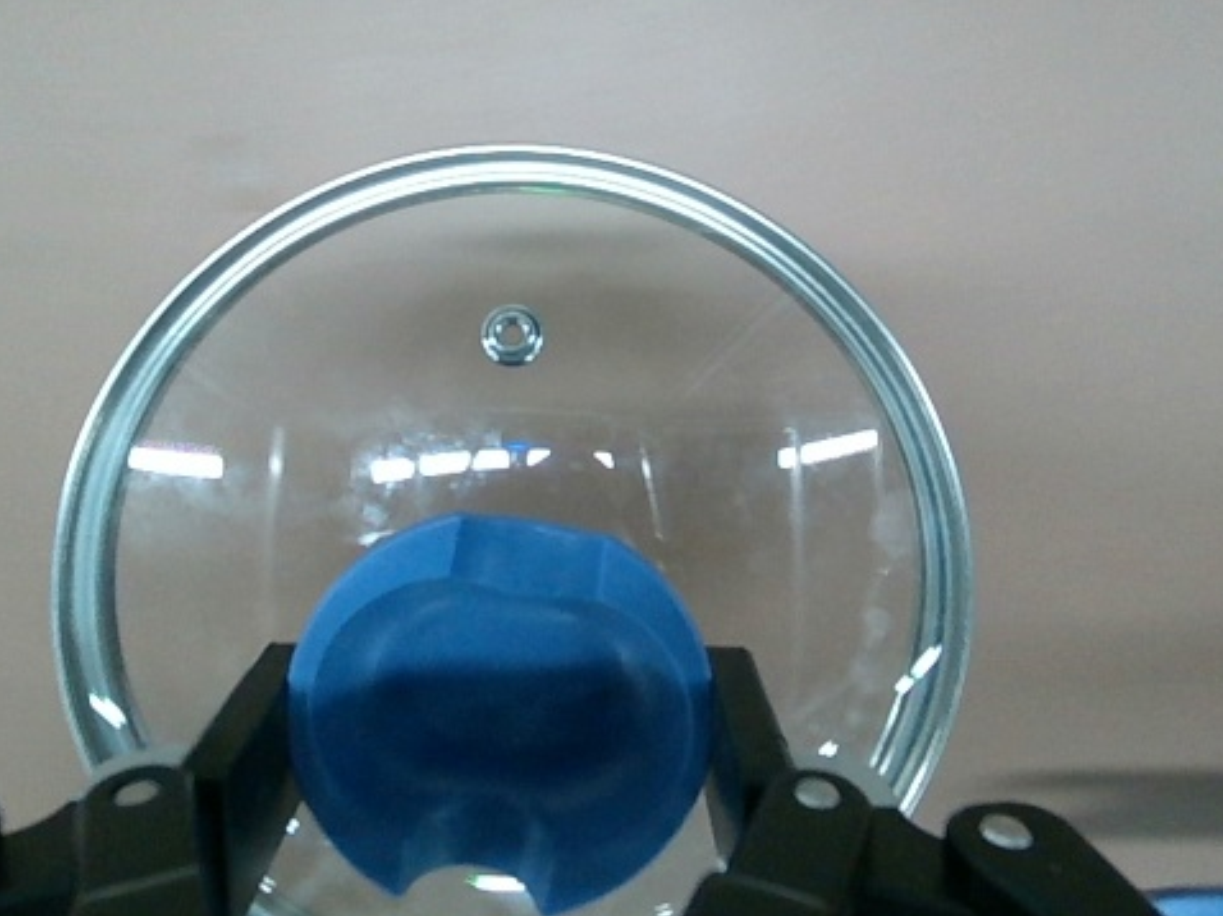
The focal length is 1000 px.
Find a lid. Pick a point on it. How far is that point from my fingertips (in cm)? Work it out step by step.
Where the fingertips would meet: at (506, 690), depth ≈ 16.4 cm
Lid: at (579, 341), depth ≈ 33.9 cm
Ahead = object depth - fingertip depth = 33.9 - 16.4 = 17.5 cm
Right of the fingertips ≈ 1.4 cm
Down from the fingertips ≈ -5.3 cm
Straight-line distance = sqrt(ahead^2 + right^2 + down^2) = sqrt(17.5^2 + 1.4^2 + (-5.3)^2) = 18.3 cm
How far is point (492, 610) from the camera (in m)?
0.140
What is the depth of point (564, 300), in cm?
33.9
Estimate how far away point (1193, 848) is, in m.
0.395
